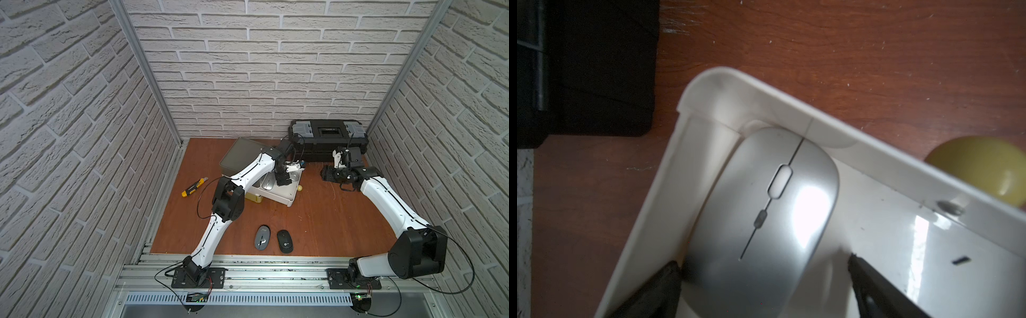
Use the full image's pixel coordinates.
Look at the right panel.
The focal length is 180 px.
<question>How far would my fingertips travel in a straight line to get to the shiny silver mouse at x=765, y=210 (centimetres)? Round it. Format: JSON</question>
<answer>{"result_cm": 3}</answer>
